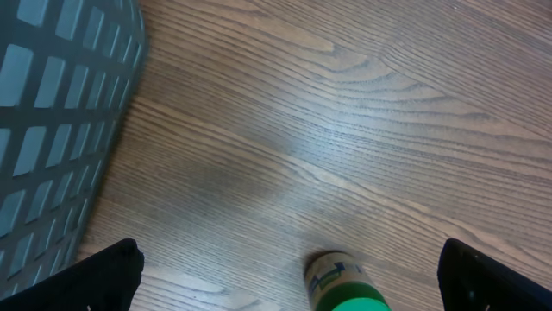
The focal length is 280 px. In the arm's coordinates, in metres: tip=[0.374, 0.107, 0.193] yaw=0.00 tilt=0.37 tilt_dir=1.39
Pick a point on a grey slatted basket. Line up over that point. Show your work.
Grey slatted basket: at (73, 42)
Going straight down, the gripper lands at: (263, 170)
Offset right in the image: about -0.103 m
Offset up in the image: about 0.088 m
Image right, in the arm's axes = (cos(yaw), sin(yaw)) = (cos(0.00), sin(0.00)) = (1.000, 0.000)
Image up, in the arm's axes = (-sin(yaw), cos(yaw)) = (0.000, 1.000)
Move = offset right * image right + offset up * image up = -0.103 * (1.000, 0.000) + 0.088 * (0.000, 1.000) = (-0.103, 0.088) m
New position = tip + move = (0.374, 0.107) + (-0.103, 0.088) = (0.271, 0.195) m
Length of the move = sqrt((-0.103)^2 + 0.088^2) = 0.135 m
Already lined up (within 0.02 m)? 0.135 >= 0.02, so no
